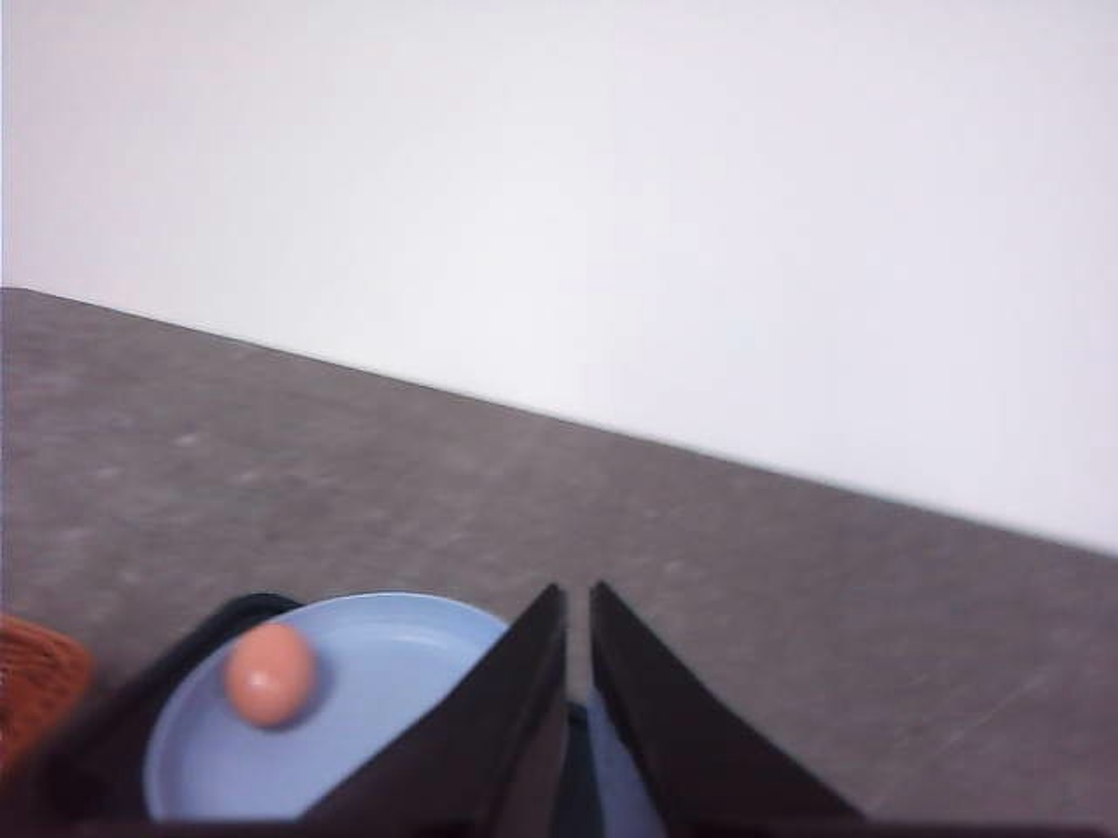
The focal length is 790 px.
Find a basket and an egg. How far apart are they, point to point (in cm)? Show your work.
Basket: pixel (44, 664), depth ≈ 37.5 cm
Egg: pixel (269, 667), depth ≈ 41.1 cm
Gap in the image plane ≈ 9.4 cm
Depth gap = 41.1 − 37.5 = 3.6 cm
Straight-line distance = √(gap in the image plane² + depth gap²) = √(9.4² + 3.6²) = 10.1 cm
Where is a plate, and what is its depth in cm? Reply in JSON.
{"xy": [393, 653], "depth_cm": 47.3}
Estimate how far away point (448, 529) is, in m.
0.612
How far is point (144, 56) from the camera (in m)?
0.764
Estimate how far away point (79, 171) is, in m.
0.841
